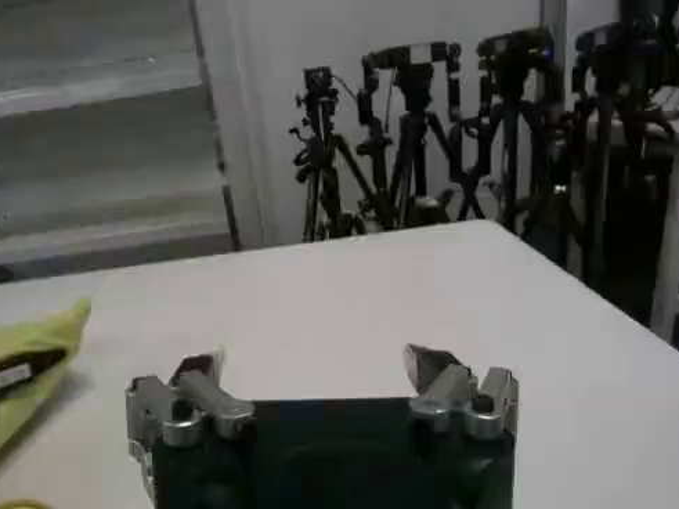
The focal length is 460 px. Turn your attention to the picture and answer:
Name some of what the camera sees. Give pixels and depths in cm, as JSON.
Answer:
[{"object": "tripods", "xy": [454, 126], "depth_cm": 138.0}]

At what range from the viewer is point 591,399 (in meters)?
0.337

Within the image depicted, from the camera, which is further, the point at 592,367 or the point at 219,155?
the point at 219,155

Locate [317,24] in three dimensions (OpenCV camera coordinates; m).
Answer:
(-0.078, -0.778, 1.557)

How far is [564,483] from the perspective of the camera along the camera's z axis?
271 millimetres

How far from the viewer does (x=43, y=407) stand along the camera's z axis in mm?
388

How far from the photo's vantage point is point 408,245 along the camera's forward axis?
0.669 meters

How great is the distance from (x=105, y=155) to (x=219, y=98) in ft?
1.862

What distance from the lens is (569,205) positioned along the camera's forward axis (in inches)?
50.28

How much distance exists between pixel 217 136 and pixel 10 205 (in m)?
0.956

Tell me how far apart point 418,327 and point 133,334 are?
0.315 metres

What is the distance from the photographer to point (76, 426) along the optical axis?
1.179 feet

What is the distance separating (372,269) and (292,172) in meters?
1.132

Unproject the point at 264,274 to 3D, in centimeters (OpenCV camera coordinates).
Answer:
(-10.4, 2.8, 62.6)

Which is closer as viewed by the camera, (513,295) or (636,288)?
(513,295)

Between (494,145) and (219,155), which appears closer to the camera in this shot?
(219,155)

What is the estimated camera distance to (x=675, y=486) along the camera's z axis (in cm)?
26.4

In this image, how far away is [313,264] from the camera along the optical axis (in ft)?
2.099
